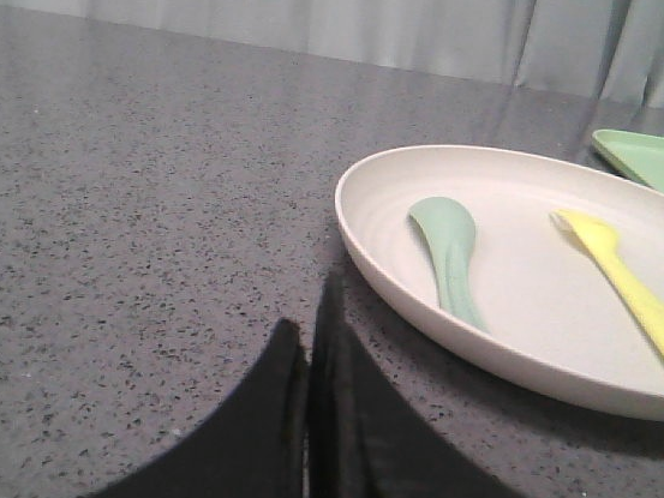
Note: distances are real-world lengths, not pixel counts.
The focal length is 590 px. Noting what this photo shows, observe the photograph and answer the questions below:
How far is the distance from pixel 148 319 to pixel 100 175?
0.139 metres

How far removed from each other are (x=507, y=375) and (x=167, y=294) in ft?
0.454

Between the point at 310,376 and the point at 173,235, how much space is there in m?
0.189

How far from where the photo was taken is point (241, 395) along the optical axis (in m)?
0.089

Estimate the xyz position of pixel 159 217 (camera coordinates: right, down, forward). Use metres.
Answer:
(-0.090, -0.016, 0.304)

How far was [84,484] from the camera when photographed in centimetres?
16.6

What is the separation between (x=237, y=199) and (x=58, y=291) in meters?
0.122

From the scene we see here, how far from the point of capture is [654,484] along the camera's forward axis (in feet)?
0.657

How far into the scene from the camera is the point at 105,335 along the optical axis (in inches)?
8.65

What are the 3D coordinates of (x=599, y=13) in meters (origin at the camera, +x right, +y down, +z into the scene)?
(0.314, -0.276, 0.695)

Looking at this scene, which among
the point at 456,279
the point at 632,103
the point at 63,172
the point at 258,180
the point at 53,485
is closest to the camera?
the point at 53,485

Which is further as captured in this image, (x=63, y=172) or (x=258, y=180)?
(x=258, y=180)

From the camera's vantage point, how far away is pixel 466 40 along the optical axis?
713 mm

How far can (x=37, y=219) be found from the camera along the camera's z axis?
284 mm

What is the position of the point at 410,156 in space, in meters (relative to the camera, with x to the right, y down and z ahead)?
(0.048, -0.057, 0.363)

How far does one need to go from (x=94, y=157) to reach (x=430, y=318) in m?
0.238

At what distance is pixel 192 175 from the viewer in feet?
1.162

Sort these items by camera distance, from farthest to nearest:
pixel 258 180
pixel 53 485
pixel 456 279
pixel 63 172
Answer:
1. pixel 258 180
2. pixel 63 172
3. pixel 456 279
4. pixel 53 485

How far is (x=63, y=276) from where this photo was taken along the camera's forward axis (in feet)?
0.811

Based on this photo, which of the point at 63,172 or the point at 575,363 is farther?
the point at 63,172

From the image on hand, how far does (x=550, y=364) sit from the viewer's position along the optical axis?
202 millimetres

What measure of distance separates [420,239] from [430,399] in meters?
0.124

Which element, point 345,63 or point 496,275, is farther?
point 345,63
